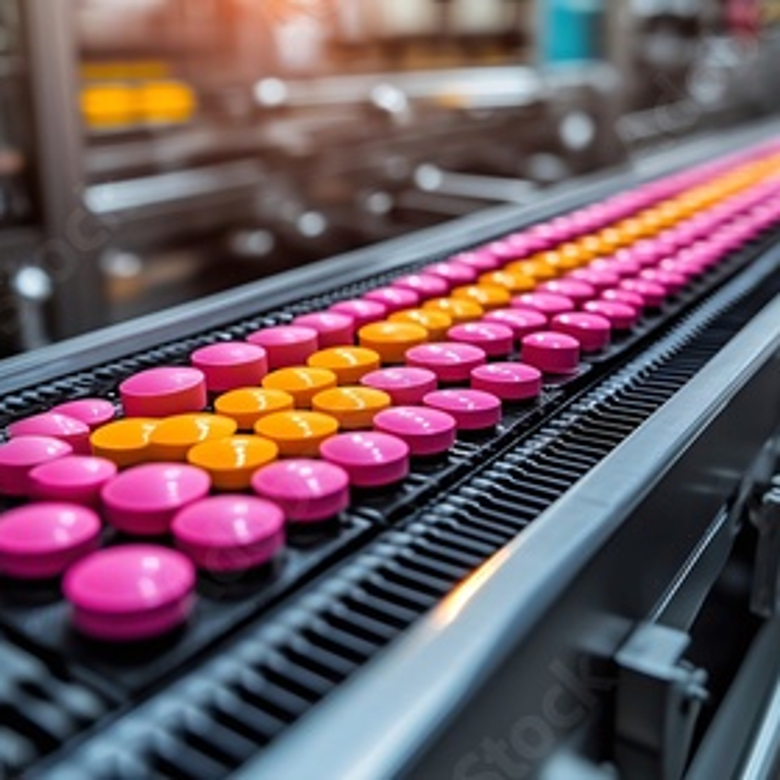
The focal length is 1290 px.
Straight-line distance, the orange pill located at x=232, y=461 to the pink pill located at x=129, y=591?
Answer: About 3 cm.
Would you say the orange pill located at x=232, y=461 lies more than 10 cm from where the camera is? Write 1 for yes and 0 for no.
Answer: 1
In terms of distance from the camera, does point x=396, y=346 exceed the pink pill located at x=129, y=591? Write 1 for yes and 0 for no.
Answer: 1
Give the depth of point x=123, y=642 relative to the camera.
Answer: About 12 cm.
